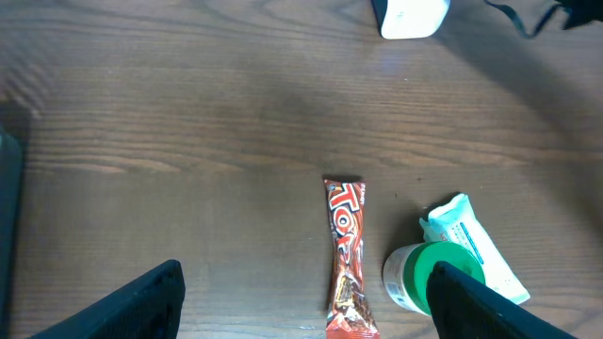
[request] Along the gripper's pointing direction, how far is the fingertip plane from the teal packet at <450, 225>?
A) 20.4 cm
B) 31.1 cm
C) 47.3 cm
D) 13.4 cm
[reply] A) 20.4 cm
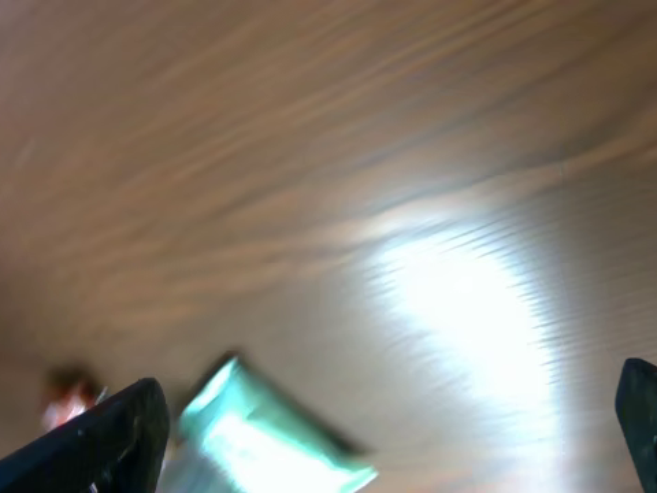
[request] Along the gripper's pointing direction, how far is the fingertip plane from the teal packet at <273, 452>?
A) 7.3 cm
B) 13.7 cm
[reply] B) 13.7 cm
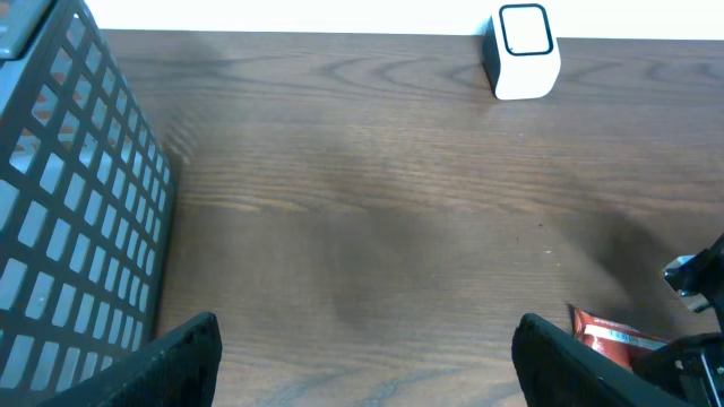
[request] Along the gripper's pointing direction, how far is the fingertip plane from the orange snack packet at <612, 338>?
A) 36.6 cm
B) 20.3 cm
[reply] B) 20.3 cm
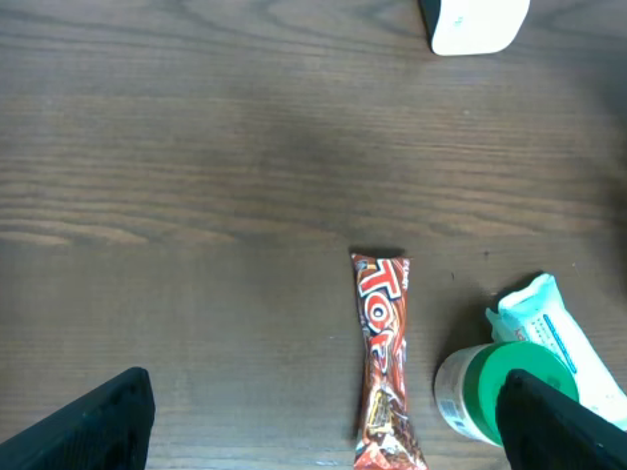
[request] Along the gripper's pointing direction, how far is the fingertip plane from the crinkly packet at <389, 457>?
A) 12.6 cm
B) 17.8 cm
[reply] A) 12.6 cm
